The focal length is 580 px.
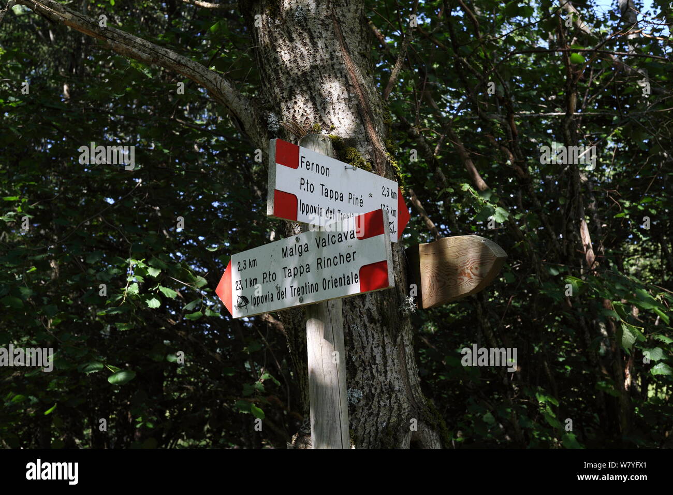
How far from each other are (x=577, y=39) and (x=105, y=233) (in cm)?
491

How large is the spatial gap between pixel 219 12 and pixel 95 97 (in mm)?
2873

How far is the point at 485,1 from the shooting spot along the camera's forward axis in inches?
167

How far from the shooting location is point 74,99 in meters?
6.03

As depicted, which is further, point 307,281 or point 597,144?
point 597,144

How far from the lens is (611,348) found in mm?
5176

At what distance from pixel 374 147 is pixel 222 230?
3399 mm

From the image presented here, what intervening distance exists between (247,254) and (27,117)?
4288 millimetres

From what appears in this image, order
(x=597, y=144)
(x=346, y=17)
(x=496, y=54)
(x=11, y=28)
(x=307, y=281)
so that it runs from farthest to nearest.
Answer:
(x=11, y=28) → (x=496, y=54) → (x=597, y=144) → (x=346, y=17) → (x=307, y=281)

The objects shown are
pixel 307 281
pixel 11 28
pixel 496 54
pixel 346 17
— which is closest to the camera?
pixel 307 281

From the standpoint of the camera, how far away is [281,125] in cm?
220

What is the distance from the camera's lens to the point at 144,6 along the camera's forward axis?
7547 millimetres

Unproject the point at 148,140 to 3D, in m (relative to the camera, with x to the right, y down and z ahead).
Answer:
(-1.82, -1.04, 5.59)

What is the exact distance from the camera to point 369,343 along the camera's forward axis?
2.05 m

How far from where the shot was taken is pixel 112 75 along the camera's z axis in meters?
4.28

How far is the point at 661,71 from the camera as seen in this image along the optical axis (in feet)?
15.0

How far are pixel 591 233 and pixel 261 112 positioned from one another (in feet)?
15.4

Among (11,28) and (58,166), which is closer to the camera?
(58,166)

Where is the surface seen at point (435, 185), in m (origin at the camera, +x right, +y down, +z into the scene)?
(0.83, -0.52, 4.86)

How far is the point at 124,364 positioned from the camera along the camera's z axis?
20.1ft

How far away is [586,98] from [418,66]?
1.60m

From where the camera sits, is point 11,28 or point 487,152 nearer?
point 487,152

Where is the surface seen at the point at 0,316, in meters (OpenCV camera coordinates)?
(-2.78, 0.57, 4.77)
